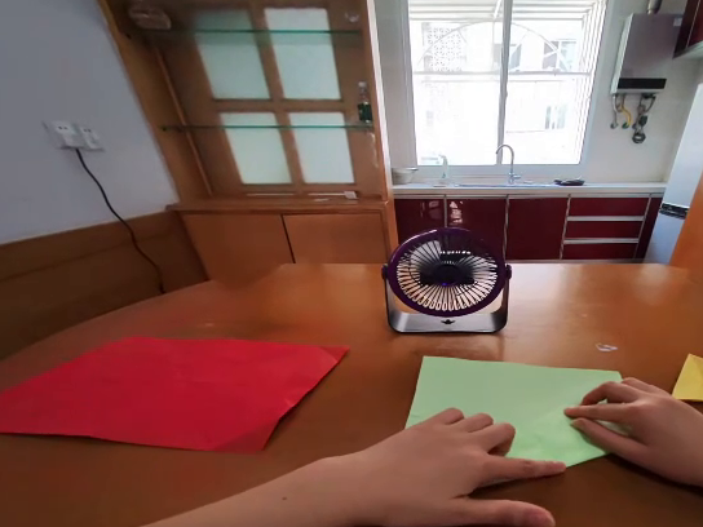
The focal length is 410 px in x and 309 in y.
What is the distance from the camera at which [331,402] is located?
38.4cm

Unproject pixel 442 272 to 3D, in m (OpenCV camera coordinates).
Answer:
(0.118, 0.014, 0.535)

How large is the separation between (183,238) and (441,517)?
193.8cm

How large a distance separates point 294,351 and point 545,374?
0.299 metres

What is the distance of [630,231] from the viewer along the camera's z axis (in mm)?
3127

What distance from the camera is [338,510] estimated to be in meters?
0.197

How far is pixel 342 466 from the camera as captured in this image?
225 millimetres

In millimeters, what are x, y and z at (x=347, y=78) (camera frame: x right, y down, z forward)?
(27, -905, 1908)

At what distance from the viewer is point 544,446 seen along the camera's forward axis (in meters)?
0.272

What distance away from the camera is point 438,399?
345 millimetres

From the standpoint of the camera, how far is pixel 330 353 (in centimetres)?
49.5

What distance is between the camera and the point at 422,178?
3.417 meters

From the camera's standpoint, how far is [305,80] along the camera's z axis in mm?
1963

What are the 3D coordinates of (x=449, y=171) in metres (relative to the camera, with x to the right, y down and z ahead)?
(0.787, -0.926, 3.425)
